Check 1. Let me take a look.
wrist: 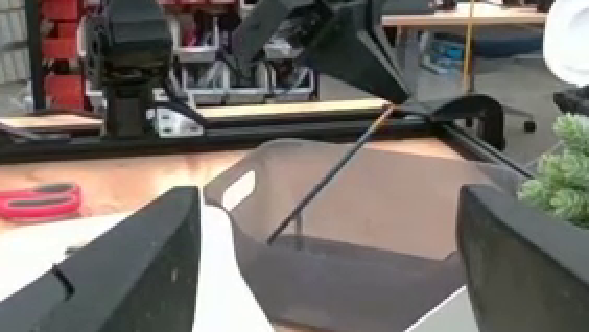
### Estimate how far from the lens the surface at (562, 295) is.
about 7.9 cm

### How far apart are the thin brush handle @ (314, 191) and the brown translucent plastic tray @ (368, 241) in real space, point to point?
about 5.8 cm

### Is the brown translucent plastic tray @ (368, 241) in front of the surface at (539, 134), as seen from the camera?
yes

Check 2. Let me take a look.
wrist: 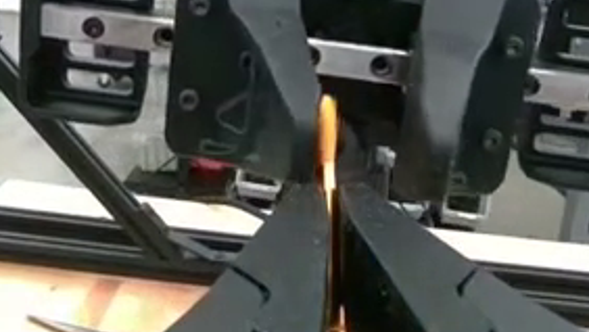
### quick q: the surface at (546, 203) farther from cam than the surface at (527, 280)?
yes

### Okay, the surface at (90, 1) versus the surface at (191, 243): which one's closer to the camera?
the surface at (90, 1)

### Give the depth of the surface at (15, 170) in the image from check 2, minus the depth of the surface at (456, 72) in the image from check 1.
-81.8 cm

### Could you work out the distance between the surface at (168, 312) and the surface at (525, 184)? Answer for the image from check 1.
about 38.5 cm

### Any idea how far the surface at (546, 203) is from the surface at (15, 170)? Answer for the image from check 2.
about 232.6 cm

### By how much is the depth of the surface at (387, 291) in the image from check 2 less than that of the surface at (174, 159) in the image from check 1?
65.6 cm

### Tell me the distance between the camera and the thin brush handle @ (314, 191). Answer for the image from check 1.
about 54.2 cm

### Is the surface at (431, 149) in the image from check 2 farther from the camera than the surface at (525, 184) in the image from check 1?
no

